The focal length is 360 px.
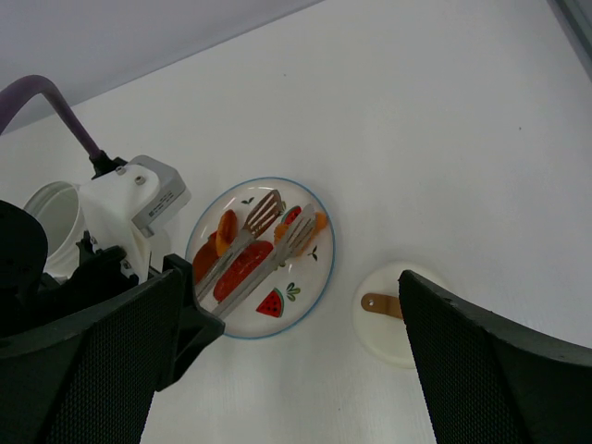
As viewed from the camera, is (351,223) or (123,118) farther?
(123,118)

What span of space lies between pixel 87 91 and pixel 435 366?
2.731 feet

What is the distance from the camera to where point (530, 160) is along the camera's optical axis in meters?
0.39

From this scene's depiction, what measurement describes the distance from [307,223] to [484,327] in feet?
1.18

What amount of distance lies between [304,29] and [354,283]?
16.46 inches

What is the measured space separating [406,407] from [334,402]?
0.237 feet

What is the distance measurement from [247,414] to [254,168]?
0.31 meters

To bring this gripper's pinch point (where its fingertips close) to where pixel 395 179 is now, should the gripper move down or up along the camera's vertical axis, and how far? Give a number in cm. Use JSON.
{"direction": "up", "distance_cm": 7.4}

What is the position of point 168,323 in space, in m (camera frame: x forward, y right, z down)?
(0.136, -0.048, 0.037)

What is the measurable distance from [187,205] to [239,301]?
0.18 m

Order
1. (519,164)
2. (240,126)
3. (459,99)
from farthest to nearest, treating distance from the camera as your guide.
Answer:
1. (240,126)
2. (459,99)
3. (519,164)

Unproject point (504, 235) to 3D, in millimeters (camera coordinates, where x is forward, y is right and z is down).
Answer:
(371, 215, 11)

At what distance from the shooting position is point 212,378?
430mm

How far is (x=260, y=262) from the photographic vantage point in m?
0.44

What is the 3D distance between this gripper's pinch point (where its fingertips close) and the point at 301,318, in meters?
0.27

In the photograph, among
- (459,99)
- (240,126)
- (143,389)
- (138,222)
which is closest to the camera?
(143,389)

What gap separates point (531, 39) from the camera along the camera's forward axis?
43.6cm

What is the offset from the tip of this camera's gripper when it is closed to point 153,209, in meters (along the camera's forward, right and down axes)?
(0.065, -0.081, -0.029)

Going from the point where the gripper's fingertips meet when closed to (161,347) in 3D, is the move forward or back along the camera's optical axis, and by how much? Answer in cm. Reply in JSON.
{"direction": "back", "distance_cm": 2.1}

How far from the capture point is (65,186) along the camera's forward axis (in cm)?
42.5

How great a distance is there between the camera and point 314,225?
44.0 centimetres

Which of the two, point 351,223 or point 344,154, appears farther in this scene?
point 344,154

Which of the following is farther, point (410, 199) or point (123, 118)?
point (123, 118)

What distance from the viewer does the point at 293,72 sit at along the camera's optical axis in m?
0.55

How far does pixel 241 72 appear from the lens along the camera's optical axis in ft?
1.95

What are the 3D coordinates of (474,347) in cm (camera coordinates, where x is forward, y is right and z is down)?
(8.8, 4.4, 3.0)

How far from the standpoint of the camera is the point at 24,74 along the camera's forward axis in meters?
0.67
